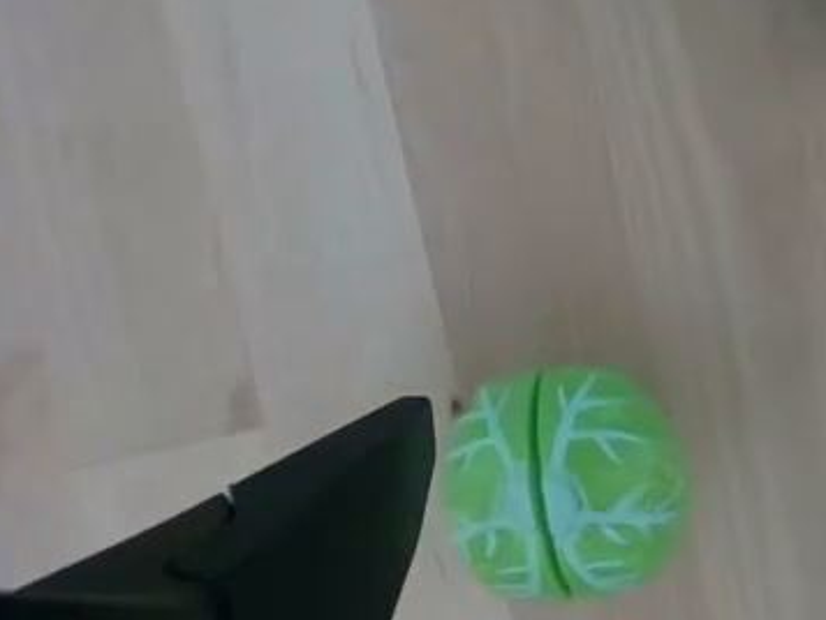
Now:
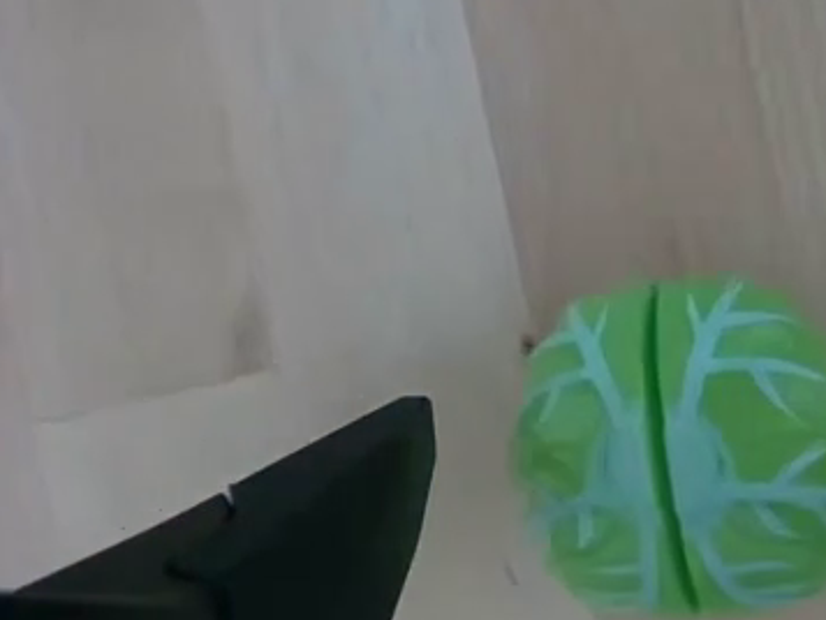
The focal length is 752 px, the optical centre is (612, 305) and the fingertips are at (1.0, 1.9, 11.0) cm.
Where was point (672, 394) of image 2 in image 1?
[546, 454]
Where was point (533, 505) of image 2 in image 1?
[456, 527]
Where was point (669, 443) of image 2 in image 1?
[545, 487]
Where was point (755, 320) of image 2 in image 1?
[600, 404]
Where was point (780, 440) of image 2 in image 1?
[616, 483]
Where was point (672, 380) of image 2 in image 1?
[546, 444]
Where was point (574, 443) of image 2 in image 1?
[483, 485]
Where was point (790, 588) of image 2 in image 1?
[628, 577]
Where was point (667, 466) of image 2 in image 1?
[543, 502]
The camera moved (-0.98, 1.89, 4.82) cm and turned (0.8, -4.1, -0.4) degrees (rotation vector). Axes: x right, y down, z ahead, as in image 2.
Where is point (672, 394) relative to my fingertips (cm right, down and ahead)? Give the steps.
Same point in image 1: (546, 454)
Lens distortion: small
Without the rotation = (546, 454) rotated by (-0.8, 4.1, 0.4) degrees = (599, 464)
Shift in x = 599 - 672 = -73 px
Pixels from centre = 599 - 612 = -13 px
Depth = (focal length * move right - pixels from centre * move ahead) / shift = (752 * (-0.98) - (-13) * 4.82) / (-73) = (-736.96 - (-62.66)) / (-73) = -674.3 / (-73) = 9.2 cm
Right of the camera = (x - centre x) * depth / focal length = (672 - 612) * 9.2 / 752 = 0.7 cm
Down from the camera = (y - centre y) * depth / focal length = (394 - 305) * 9.2 / 752 = 1.1 cm
Offset = (right, down, depth) - fingertips = (0.7, 1.1, 9.2) - (1.0, 1.9, 11.0) = (-0.3, -0.8, -1.8) cm
Is that point where the fingertips would close? maybe
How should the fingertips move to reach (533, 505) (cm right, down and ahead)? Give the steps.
Same point in image 1: (456, 527)
Lens distortion: small
Without the rotation = (456, 527) rotated by (-0.8, 4.1, 0.4) degrees = (509, 535)
Shift in y = 535 - 505 = 30 px
Pixels from centre = 535 - 305 = 230 px
Depth = (focal length * move down - pixels from centre * move ahead) / shift = (752 * 1.89 - 230 * 4.82) / 30 = (1421.28 - 1108.6) / 30 = 312.68 / 30 = 10.4 cm
Right of the camera = (x - centre x) * depth / focal length = (533 - 612) * 10.4 / 752 = -1.1 cm
Down from the camera = (y - centre y) * depth / focal length = (505 - 305) * 10.4 / 752 = 2.8 cm
Offset = (right, down, depth) - fingertips = (-1.1, 2.8, 10.4) - (1.0, 1.9, 11.0) = (-2.1, 0.9, -0.6) cm
Is that point where the fingertips would close? maybe
